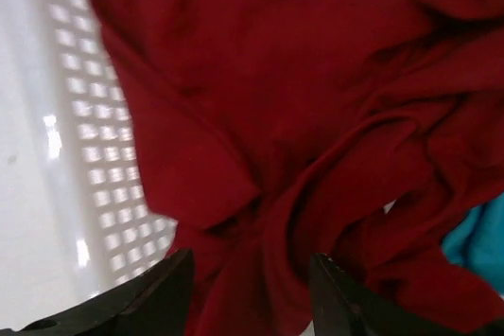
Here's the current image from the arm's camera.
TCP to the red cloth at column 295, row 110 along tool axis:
6.6 centimetres
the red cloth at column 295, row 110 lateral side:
right
